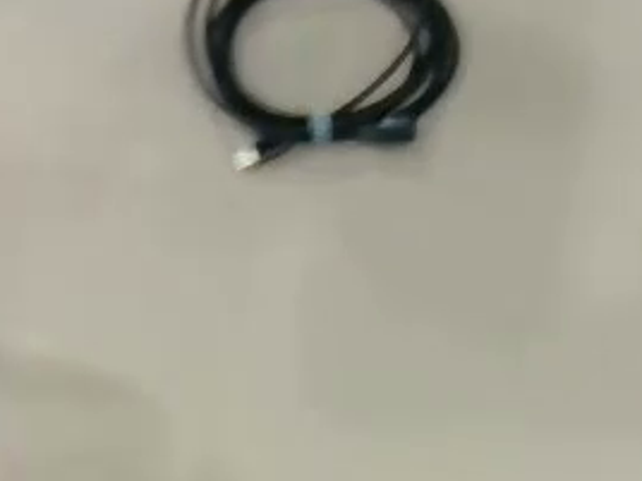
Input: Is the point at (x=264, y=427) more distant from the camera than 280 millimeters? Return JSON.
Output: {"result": true}
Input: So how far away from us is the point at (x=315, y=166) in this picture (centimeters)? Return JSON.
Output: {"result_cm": 50.3}
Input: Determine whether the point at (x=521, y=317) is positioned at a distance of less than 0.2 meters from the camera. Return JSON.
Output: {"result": false}
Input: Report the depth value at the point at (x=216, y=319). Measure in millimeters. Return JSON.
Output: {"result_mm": 472}
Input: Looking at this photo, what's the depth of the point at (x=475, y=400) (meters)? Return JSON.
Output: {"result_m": 0.446}
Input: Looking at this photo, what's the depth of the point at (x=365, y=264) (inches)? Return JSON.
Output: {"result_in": 18.8}
